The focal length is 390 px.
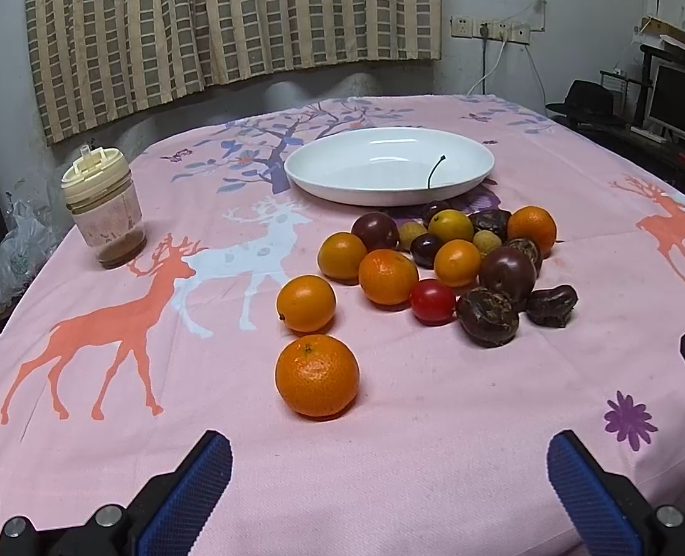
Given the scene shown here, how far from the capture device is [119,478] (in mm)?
176

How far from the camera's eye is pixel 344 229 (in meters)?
0.375

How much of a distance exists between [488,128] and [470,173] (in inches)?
10.76

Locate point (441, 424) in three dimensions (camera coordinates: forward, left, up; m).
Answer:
(0.177, -0.049, -0.072)

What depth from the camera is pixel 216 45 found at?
971 millimetres

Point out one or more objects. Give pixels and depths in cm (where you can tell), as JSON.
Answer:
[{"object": "white plate", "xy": [331, 182]}, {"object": "stem", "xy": [435, 168], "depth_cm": 48.2}]

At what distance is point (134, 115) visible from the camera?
115.8 cm

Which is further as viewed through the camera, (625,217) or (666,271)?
(625,217)

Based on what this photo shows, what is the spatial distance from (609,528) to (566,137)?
2.317 ft

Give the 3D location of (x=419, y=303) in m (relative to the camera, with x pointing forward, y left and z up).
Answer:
(0.248, -0.050, -0.016)

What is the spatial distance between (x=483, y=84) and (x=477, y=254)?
1.322 meters

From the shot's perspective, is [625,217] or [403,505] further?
[625,217]

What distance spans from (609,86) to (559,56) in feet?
0.864

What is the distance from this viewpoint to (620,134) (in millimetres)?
997

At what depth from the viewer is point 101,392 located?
23.5 centimetres

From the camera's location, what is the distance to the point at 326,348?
19.8 cm

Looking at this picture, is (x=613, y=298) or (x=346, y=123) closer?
(x=613, y=298)

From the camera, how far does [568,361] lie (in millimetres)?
199
